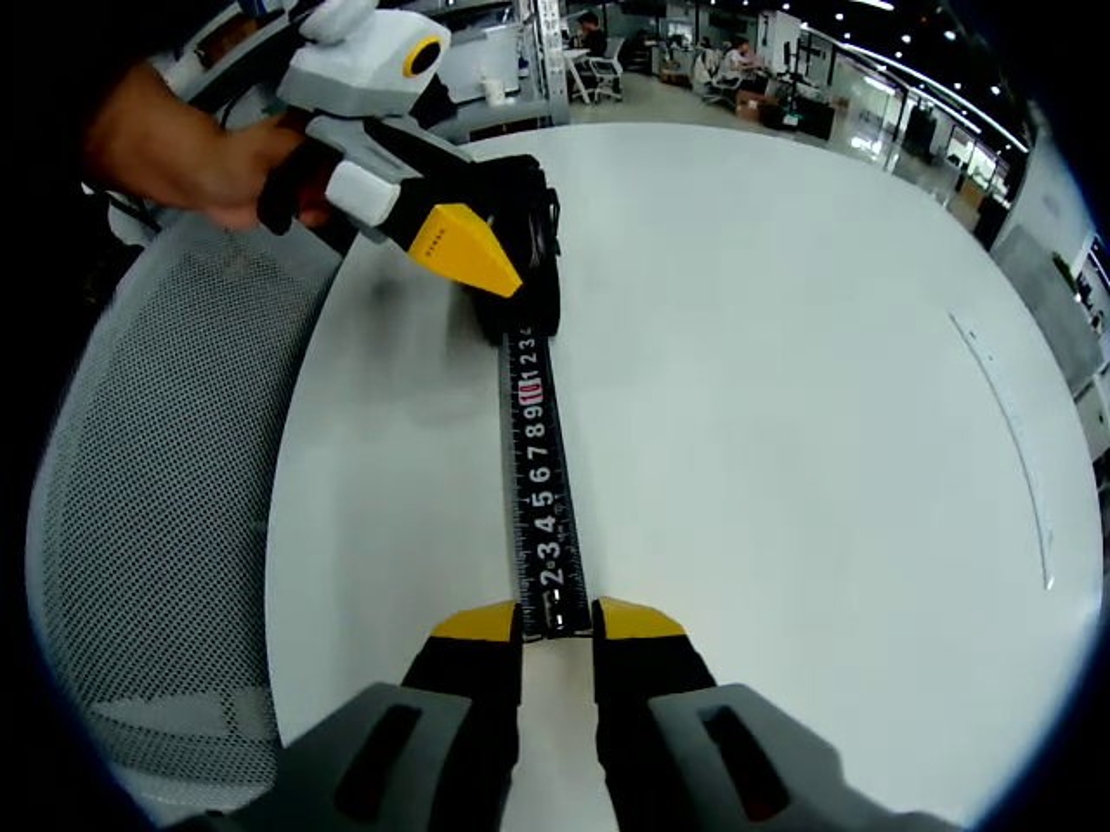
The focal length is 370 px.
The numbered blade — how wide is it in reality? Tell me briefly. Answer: Maybe 0.022 m.
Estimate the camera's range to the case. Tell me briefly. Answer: Depth: 0.149 m.
